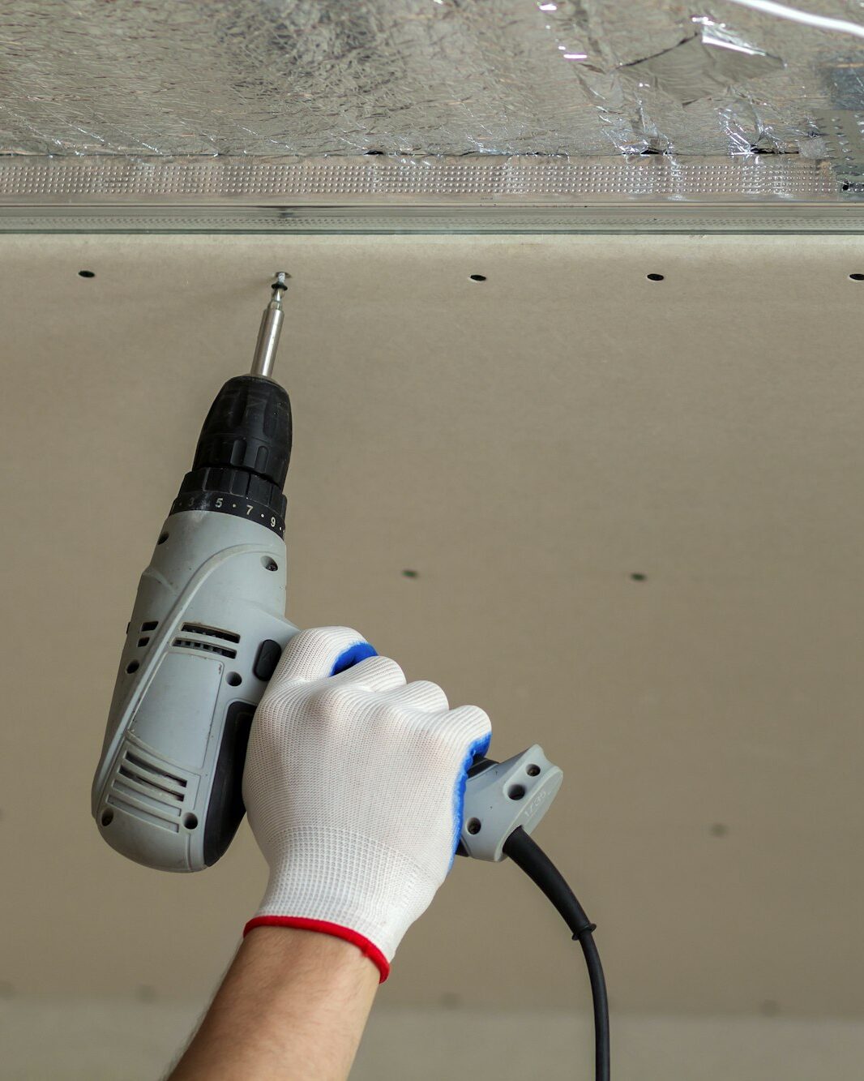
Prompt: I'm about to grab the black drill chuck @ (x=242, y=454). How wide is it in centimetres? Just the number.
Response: 4.9

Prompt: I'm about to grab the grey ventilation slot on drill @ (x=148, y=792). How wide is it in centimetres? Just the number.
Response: 3.8

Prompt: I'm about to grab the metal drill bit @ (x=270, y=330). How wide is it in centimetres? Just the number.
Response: 1.2

